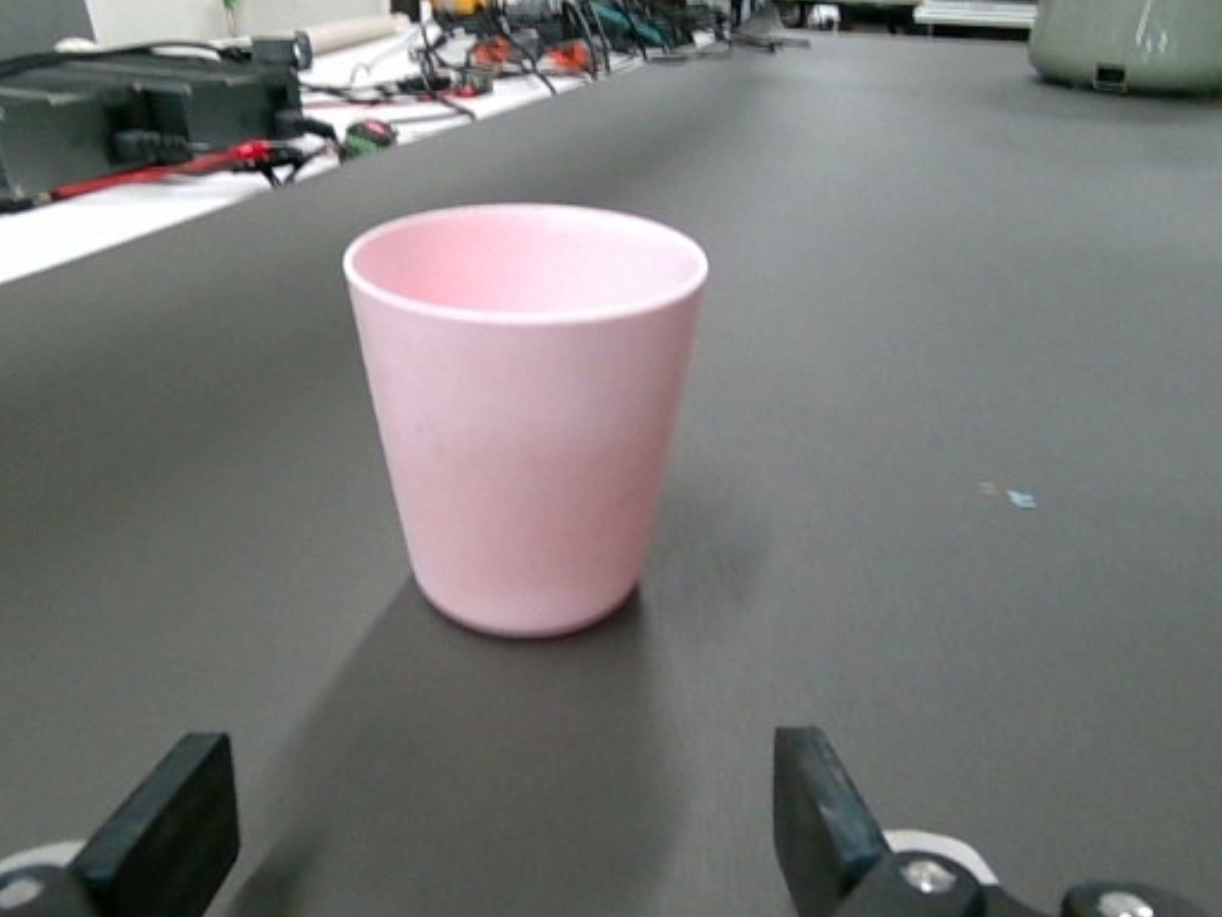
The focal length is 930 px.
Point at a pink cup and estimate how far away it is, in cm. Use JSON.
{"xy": [525, 332], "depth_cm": 16.3}
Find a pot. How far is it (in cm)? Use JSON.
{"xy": [1166, 5], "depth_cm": 96.3}
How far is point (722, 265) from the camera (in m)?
0.460
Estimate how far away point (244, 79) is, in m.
0.655
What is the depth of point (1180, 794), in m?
0.174
